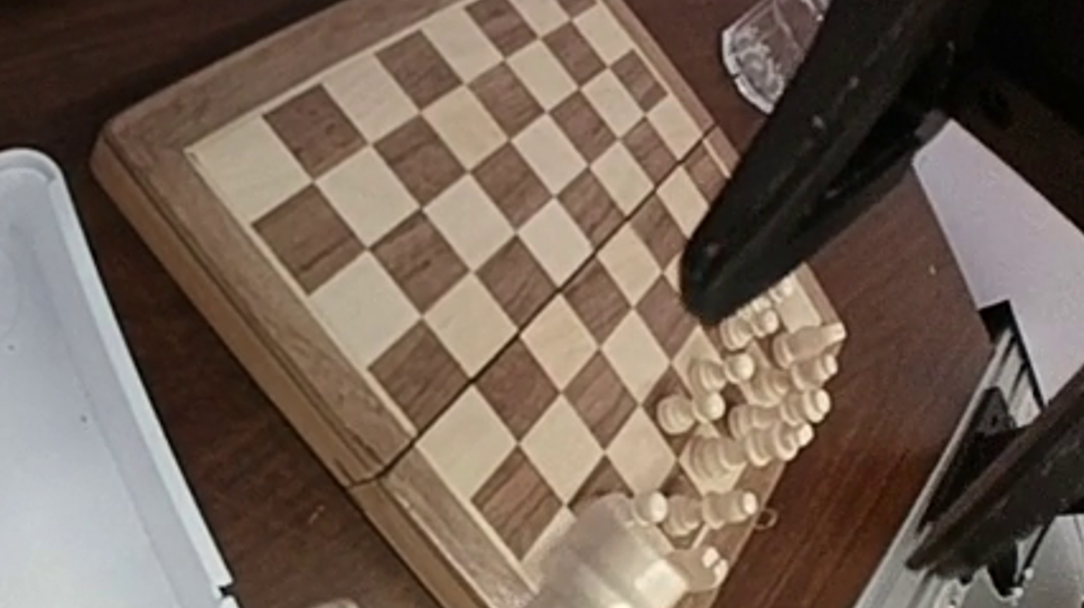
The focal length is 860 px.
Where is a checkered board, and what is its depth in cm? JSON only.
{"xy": [428, 204], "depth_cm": 31.2}
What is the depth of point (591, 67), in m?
0.389
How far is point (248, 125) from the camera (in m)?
0.281
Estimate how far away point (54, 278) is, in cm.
23.6
